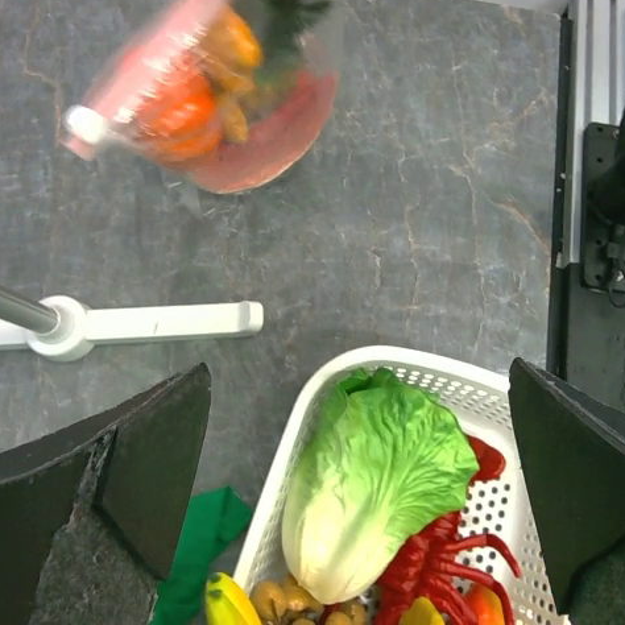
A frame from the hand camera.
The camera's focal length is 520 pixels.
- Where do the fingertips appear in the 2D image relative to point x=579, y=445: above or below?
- above
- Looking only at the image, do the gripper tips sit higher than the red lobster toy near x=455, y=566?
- yes
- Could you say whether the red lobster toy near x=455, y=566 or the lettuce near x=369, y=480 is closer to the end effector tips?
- the lettuce
